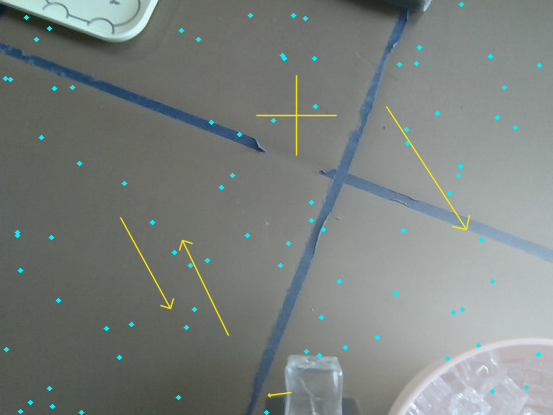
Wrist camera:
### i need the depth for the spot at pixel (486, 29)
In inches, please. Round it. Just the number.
15

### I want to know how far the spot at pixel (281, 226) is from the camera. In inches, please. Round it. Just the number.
14

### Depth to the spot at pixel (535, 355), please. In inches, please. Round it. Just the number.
11

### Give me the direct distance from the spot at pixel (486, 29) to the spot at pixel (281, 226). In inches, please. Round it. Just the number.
11

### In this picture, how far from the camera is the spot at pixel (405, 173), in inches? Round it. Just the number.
14

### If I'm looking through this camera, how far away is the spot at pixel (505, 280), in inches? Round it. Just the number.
13

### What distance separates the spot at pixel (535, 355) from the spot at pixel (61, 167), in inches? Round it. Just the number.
17

